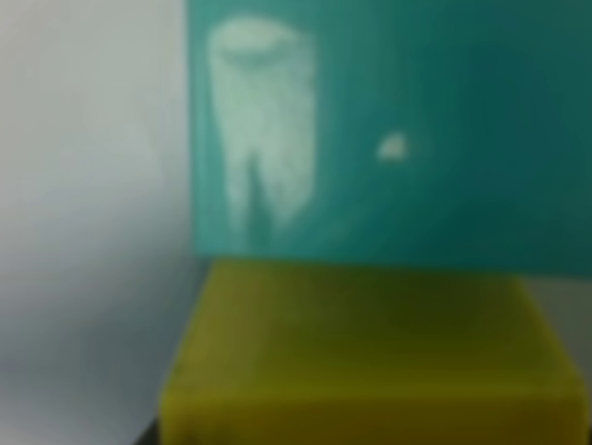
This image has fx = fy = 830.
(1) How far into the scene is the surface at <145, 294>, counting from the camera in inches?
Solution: around 4.8 inches
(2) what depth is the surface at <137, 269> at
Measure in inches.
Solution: around 4.8 inches
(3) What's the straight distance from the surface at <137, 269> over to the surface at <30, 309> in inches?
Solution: around 0.7 inches
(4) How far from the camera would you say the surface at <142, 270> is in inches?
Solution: around 4.8 inches
